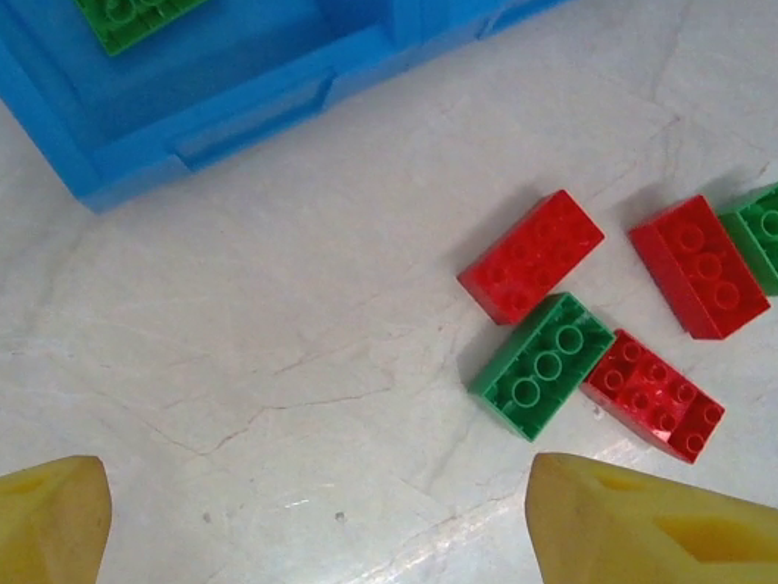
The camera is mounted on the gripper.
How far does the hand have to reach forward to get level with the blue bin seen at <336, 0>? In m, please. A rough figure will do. 0.23 m.
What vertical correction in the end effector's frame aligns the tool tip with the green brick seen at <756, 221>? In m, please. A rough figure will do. Down 0.03 m.
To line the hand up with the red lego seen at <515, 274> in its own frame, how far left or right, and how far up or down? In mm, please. Right 94 mm / down 48 mm.
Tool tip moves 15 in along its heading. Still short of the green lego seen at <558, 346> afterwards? No.
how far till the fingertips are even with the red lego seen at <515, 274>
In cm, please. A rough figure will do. 17 cm.
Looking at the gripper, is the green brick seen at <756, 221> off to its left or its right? Right.
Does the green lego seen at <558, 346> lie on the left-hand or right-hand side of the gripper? Right.
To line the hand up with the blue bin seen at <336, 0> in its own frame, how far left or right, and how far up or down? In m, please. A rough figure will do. Right 0.01 m / up 0.07 m.
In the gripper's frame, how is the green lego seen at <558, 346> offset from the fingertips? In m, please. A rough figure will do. Right 0.11 m / down 0.07 m / forward 0.15 m.
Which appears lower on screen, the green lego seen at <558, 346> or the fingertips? The fingertips.
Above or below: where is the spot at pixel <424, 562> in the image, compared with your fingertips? Below.
